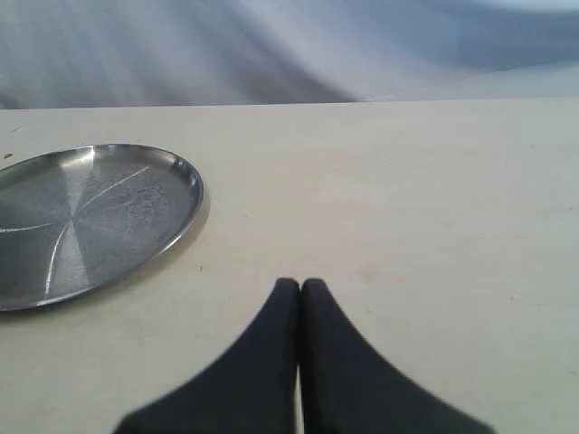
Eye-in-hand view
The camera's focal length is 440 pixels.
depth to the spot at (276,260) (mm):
394
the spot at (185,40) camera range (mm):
878
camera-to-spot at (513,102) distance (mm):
661
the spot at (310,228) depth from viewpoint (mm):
432
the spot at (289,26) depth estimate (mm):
844
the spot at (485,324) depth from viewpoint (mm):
330
